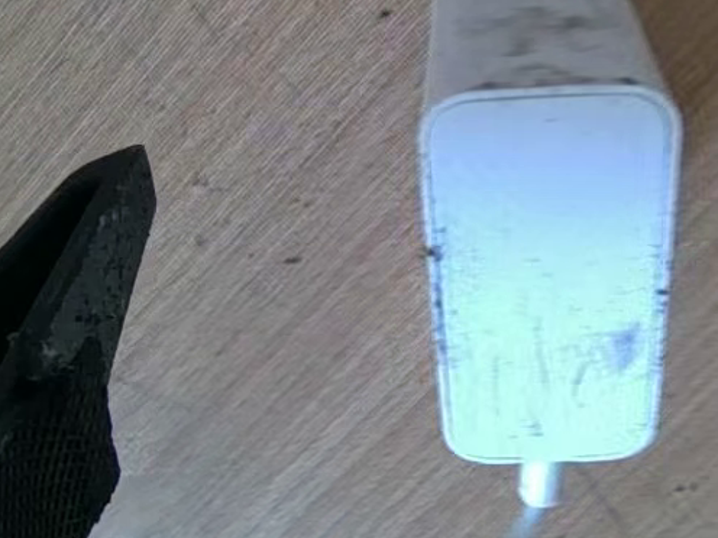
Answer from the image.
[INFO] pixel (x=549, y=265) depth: 4.3 inches.
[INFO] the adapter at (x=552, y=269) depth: 4.3 inches.
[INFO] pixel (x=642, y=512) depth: 6.9 inches.
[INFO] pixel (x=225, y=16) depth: 6.2 inches.
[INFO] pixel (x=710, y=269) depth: 6.3 inches.
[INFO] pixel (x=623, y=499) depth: 6.9 inches.
